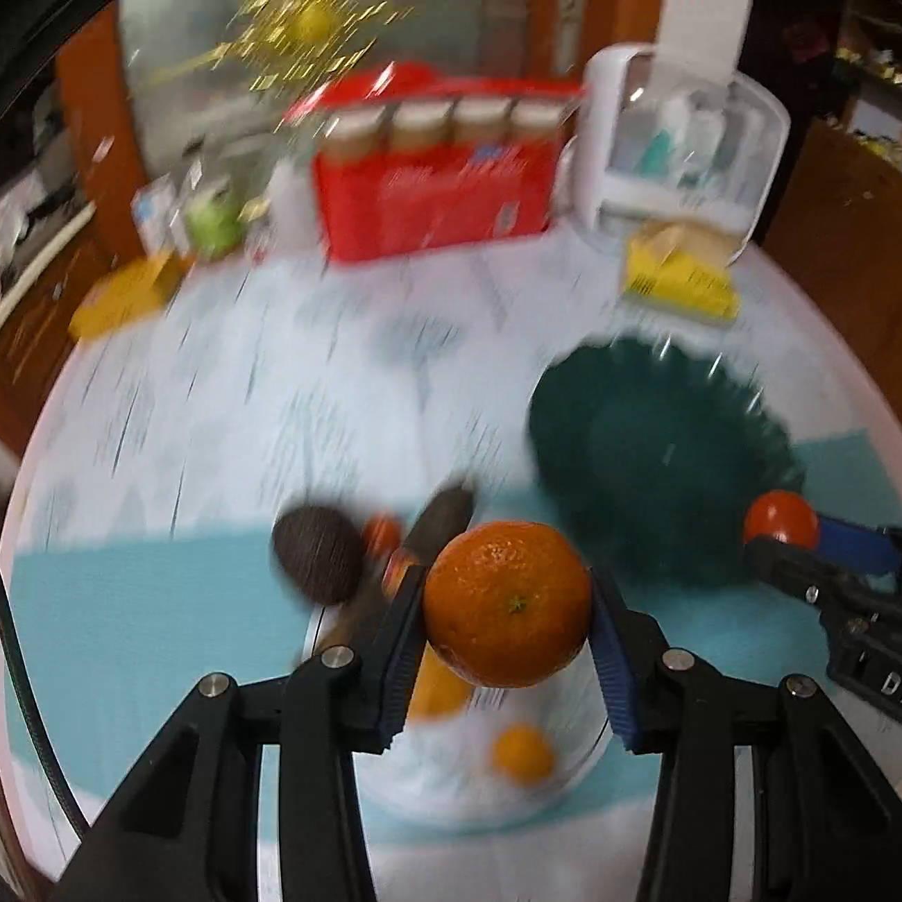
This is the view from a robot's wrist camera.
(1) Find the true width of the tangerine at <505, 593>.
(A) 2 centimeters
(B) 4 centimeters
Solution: (B) 4 centimeters
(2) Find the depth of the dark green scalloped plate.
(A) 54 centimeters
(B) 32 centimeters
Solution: (B) 32 centimeters
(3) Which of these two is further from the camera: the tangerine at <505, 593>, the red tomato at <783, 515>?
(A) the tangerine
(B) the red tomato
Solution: (B) the red tomato
